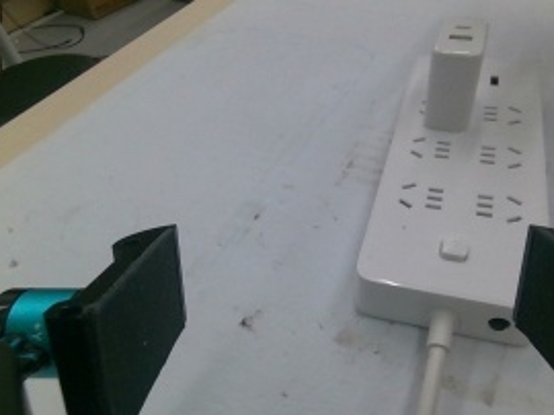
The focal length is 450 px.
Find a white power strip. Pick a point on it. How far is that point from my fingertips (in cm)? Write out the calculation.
Where the fingertips would meet: at (350, 272), depth: about 11.2 cm
White power strip: at (462, 200), depth: about 23.8 cm
Forward = object depth - fingertip depth = 23.8 - 11.2 = 12.6 cm
Right of the fingertips: about 7.2 cm
Down from the fingertips: about -3.1 cm
Straight-line distance = sqrt(forward^2 + right^2 + down^2) = sqrt(12.6^2 + 7.2^2 + (-3.1)^2) = 14.8 cm
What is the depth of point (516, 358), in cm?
20.2
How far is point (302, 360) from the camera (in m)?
0.208
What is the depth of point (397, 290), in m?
0.202
